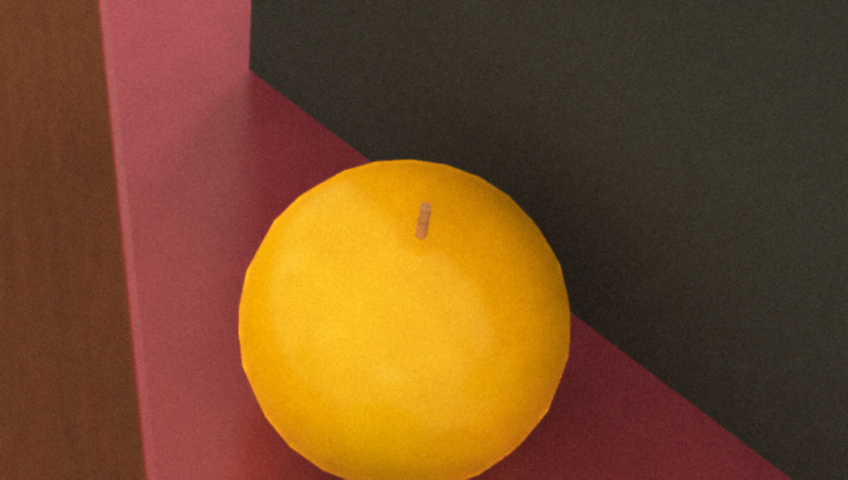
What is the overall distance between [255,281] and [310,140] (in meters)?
0.100

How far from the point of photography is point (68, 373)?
4.771ft

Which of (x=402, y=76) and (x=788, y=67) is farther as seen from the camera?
(x=402, y=76)

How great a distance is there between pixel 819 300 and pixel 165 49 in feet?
0.682

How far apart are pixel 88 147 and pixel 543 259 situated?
1284mm

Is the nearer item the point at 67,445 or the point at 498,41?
the point at 498,41

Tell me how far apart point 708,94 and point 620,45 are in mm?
23

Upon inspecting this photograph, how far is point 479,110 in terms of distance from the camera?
1.352 ft

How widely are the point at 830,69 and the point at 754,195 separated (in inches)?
1.75

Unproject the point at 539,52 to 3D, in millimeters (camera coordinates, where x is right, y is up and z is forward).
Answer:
(27, 44, 383)

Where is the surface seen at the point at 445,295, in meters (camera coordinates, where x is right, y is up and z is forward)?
(0.005, -0.012, 0.353)

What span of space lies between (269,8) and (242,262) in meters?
0.071

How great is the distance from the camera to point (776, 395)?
399mm

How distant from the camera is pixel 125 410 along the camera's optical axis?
1439 mm

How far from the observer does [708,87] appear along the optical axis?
13.84 inches

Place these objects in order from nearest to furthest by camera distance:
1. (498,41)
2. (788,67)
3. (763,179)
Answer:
(788,67)
(763,179)
(498,41)

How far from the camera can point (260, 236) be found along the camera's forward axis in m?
0.442

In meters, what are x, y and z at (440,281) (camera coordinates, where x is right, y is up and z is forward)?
(0.004, -0.009, 0.354)

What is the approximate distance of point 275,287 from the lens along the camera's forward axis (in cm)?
36.3

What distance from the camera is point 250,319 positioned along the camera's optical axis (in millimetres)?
370

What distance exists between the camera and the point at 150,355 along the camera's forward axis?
41.7 cm

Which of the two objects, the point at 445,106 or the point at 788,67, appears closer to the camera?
the point at 788,67

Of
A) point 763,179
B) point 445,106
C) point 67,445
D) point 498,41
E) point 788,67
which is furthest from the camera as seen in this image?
point 67,445
